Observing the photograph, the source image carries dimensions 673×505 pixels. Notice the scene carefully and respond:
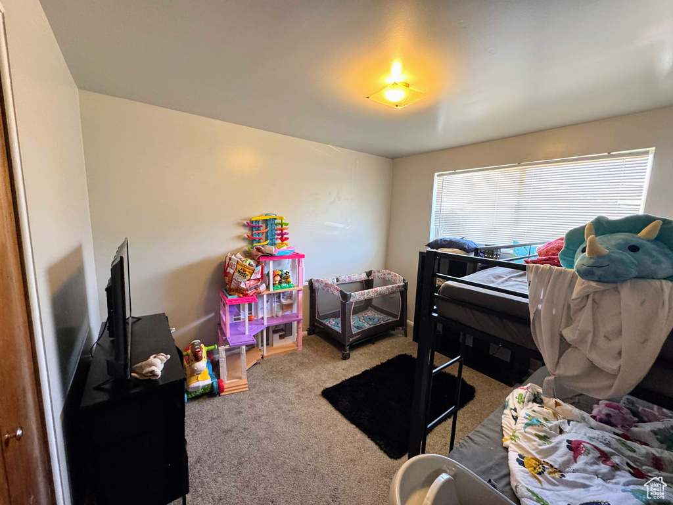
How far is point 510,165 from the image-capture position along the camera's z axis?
2658 mm

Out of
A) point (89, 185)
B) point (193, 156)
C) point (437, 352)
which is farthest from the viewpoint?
point (437, 352)

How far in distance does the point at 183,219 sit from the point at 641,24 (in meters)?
3.00

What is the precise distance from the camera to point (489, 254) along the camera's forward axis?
2.50 meters

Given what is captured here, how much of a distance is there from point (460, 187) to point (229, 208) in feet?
8.47

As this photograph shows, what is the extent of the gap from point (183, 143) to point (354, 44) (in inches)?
69.2

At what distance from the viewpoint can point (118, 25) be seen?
121 cm

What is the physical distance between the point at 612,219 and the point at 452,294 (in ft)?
2.10

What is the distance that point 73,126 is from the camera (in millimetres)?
1688

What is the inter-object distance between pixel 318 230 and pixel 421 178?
1.52m

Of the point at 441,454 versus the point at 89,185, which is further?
the point at 89,185

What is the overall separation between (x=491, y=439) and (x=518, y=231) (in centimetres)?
213

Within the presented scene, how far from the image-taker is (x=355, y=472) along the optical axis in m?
1.55

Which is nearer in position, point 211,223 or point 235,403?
point 235,403

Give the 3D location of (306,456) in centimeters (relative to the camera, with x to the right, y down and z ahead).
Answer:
(-19, 126, 164)

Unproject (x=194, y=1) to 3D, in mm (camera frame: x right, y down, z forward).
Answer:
(-563, -997, 1053)

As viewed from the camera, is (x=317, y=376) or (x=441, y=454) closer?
(x=441, y=454)

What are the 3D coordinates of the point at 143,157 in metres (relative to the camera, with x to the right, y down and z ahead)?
(-1.58, -0.78, 2.17)

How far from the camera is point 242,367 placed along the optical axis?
233 centimetres

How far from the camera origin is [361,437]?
1803 millimetres

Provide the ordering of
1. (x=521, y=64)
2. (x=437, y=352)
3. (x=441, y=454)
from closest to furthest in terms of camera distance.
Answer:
(x=521, y=64), (x=441, y=454), (x=437, y=352)

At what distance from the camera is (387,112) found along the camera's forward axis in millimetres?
2076

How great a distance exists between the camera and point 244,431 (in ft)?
5.96
